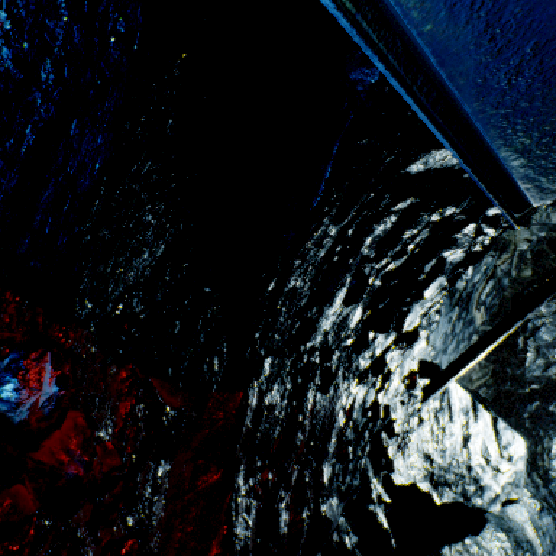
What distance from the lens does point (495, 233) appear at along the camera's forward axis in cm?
451

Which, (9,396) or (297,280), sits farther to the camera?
(297,280)

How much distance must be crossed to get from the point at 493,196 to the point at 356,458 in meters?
4.46

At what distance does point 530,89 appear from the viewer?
1226 millimetres

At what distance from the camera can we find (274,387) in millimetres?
3281

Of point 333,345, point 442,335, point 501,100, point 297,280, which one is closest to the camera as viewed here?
point 501,100

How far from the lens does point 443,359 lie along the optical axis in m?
10.5

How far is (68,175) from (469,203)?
10.6ft

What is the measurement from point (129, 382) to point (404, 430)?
19.8ft

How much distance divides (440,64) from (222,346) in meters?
2.17

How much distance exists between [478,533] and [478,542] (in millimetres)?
221

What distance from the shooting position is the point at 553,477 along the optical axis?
489 inches

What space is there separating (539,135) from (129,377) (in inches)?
77.7

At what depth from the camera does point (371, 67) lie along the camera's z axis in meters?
2.43

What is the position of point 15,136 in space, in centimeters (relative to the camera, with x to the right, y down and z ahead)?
(-81, -44, 138)

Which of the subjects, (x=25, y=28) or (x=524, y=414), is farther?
(x=524, y=414)

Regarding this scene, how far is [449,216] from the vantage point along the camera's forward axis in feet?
12.8

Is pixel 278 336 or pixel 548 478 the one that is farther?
pixel 548 478

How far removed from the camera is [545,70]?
3.83 feet

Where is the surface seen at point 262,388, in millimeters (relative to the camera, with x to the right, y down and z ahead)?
(-99, 713, 3173)

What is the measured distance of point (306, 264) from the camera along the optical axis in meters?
3.08

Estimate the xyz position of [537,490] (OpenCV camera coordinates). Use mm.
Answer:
(6414, 5142, 12186)

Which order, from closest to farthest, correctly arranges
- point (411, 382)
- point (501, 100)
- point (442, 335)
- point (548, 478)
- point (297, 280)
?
point (501, 100)
point (297, 280)
point (411, 382)
point (442, 335)
point (548, 478)
